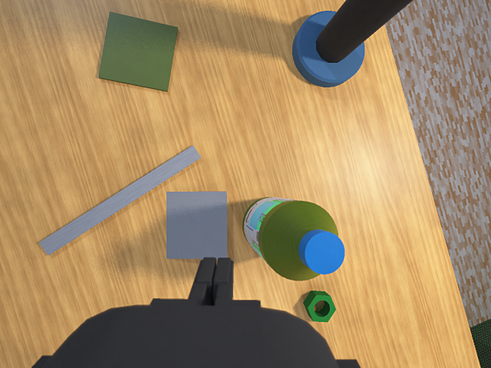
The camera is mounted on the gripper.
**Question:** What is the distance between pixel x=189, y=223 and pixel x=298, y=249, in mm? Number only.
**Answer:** 168

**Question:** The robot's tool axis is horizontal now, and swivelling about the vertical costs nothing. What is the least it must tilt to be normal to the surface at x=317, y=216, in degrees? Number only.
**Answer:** 34

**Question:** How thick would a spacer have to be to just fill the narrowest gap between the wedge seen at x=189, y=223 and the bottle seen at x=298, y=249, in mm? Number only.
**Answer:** 20

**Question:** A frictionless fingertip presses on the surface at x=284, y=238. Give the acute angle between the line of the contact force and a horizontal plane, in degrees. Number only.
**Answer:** 34

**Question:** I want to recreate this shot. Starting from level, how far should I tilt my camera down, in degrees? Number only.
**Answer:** 81

